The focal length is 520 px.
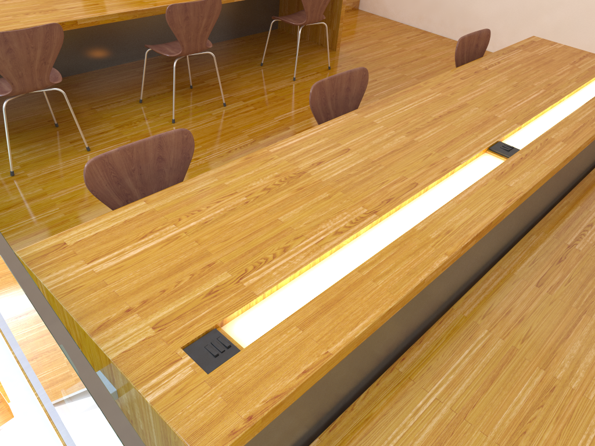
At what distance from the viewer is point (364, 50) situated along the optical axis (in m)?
4.59

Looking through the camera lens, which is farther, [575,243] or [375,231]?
[575,243]

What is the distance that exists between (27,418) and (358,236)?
1403 millimetres

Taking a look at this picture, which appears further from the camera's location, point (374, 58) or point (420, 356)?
point (374, 58)

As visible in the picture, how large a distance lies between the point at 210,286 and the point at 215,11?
7.51 feet

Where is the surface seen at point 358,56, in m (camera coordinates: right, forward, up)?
(0.53, 4.46, 1.44)

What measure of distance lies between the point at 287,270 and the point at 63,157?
6.44ft

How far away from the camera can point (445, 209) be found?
5.25ft

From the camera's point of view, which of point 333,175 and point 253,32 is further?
point 253,32

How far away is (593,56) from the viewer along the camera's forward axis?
2.99m

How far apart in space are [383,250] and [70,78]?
303cm

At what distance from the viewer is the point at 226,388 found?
1.03 m

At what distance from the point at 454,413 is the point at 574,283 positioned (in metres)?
0.80

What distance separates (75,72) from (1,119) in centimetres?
77

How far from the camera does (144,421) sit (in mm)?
1063

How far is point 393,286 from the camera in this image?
4.28ft

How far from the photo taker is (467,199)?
65.2 inches

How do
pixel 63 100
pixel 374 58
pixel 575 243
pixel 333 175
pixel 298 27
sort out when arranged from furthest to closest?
1. pixel 374 58
2. pixel 298 27
3. pixel 63 100
4. pixel 575 243
5. pixel 333 175

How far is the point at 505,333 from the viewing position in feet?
5.35

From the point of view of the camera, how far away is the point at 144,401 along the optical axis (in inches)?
39.5

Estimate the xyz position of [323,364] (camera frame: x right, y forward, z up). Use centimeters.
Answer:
(5, 109, -30)

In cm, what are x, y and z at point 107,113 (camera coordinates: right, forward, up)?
(-119, 322, 68)

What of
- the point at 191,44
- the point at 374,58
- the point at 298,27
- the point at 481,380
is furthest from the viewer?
the point at 374,58
